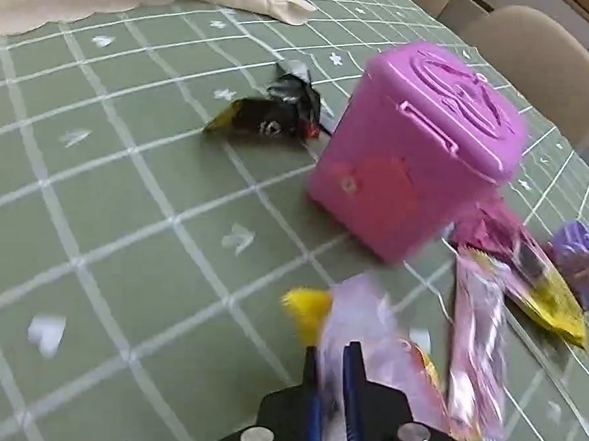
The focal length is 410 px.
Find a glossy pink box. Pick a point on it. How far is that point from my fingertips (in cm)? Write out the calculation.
Where the fingertips would meet: at (327, 367), depth ≈ 13.1 cm
Glossy pink box: at (425, 140), depth ≈ 15.6 cm
Ahead = object depth − fingertip depth = 15.6 − 13.1 = 2.5 cm
Right of the fingertips ≈ 4.0 cm
Down from the fingertips ≈ -8.4 cm
Distance = √(ahead² + right² + down²) = √(2.5² + 4.0² + (-8.4)²) = 9.6 cm
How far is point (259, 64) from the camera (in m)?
0.272
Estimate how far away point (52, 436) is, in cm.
11.1
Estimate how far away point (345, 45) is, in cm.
35.3
